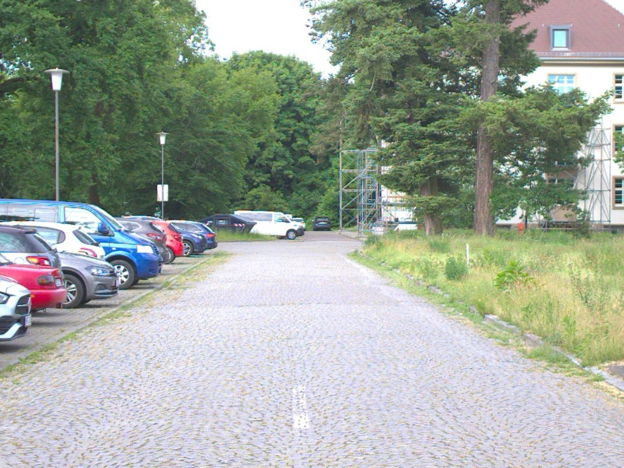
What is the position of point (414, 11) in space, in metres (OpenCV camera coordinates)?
(4.71, -10.19, 78.37)

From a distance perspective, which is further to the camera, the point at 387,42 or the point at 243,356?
the point at 387,42

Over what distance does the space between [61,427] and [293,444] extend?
2091 millimetres

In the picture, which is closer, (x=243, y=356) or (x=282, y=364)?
(x=282, y=364)

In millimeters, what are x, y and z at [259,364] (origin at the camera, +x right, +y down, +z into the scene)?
(-554, 1374, 18025)

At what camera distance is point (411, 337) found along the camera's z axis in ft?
72.3

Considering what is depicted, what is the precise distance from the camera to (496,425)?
42.6 feet

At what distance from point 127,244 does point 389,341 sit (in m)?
17.4

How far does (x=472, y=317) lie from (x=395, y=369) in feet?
34.6

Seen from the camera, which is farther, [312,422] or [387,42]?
[387,42]

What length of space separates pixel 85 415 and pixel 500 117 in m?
61.2

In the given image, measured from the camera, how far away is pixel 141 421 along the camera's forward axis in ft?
43.2

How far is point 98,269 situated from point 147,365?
465 inches

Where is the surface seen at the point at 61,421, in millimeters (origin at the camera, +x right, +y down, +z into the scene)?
(-1957, 1451, 13228)

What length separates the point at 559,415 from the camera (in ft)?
44.9

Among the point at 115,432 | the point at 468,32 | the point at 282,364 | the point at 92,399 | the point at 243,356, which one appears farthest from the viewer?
the point at 468,32

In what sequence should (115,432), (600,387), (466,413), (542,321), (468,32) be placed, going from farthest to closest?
(468,32) > (542,321) > (600,387) > (466,413) > (115,432)

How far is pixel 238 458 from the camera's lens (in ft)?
35.9

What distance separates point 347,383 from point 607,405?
2.46m

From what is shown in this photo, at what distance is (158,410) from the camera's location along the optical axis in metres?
13.8

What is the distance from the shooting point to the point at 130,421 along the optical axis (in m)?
13.2

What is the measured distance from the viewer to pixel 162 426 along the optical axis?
12655mm

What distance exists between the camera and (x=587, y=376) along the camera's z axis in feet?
57.5
